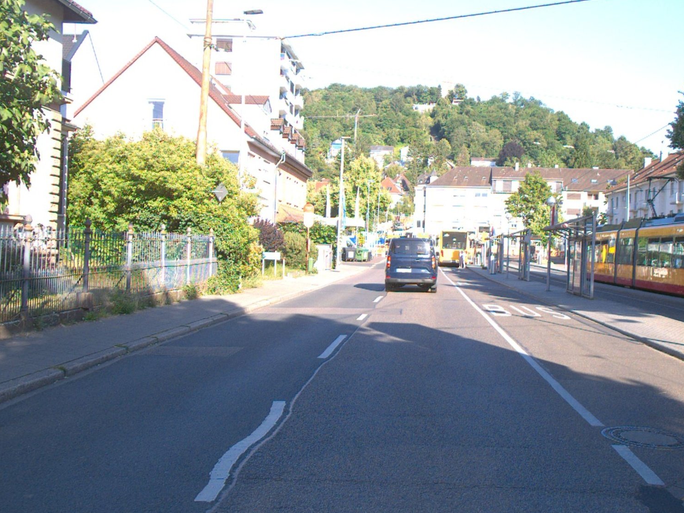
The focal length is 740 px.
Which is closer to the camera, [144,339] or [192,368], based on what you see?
[192,368]

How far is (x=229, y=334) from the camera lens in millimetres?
14013

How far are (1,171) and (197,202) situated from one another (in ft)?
37.9

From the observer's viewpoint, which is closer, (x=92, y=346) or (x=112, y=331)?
(x=92, y=346)

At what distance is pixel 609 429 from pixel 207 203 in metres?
17.3

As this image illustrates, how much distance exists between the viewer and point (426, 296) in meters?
26.0

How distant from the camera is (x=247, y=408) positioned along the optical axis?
7.39m

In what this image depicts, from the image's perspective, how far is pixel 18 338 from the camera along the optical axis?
11.1 metres

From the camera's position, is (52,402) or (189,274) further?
(189,274)

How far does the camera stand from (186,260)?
22.7m

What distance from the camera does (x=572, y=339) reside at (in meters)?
13.7

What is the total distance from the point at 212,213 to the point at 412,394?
1531cm

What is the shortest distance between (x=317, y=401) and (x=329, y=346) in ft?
14.9

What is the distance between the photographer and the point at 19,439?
21.2ft

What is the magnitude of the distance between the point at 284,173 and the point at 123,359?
44793 millimetres

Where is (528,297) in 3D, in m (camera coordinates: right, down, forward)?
(6.92, 1.45, 27.42)

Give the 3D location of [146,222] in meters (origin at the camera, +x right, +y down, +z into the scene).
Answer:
(-6.02, -0.99, 23.06)

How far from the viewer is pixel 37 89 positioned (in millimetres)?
10279

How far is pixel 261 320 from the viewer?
16.7 metres

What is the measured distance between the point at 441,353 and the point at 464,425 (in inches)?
194

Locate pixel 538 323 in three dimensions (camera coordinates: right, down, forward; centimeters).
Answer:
(443, 145, 1658)

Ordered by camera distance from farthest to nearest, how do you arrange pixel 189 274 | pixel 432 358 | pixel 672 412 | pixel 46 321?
pixel 189 274 → pixel 46 321 → pixel 432 358 → pixel 672 412

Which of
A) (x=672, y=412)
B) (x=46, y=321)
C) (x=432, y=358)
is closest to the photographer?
(x=672, y=412)
